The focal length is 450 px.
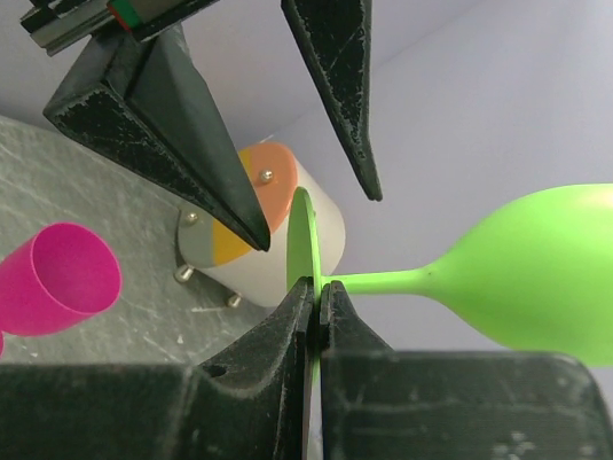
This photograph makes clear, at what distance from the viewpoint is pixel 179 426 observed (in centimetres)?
3.3

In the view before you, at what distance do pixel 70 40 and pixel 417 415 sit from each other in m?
0.130

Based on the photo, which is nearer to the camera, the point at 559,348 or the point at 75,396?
the point at 75,396

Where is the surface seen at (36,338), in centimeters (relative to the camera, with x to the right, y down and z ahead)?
(-29.3, 11.8, 50.6)

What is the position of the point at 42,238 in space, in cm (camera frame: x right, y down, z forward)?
(-21.7, 0.7, 38.5)

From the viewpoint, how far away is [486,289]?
6.51 inches

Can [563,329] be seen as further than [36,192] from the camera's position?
No

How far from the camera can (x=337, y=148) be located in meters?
0.906

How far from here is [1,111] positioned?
0.643m

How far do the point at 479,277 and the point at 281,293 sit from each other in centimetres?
61.5

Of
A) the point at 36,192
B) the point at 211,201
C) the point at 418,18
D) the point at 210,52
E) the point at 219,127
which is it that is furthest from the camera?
the point at 418,18

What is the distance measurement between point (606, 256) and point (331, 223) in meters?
0.613

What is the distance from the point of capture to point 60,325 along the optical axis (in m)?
0.375

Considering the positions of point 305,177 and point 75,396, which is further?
point 305,177

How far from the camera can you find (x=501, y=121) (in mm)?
771

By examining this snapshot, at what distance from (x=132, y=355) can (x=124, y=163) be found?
1.732ft

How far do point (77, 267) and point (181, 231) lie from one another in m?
0.353

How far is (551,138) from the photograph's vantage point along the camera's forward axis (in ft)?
2.397

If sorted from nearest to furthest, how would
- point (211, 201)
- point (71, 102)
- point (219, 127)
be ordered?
point (71, 102) < point (211, 201) < point (219, 127)

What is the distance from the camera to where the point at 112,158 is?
13.7 centimetres

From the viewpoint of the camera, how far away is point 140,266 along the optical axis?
69.4 cm

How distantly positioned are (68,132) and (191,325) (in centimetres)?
63.4

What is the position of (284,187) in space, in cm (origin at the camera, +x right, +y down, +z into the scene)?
(-3.2, -6.4, 68.9)
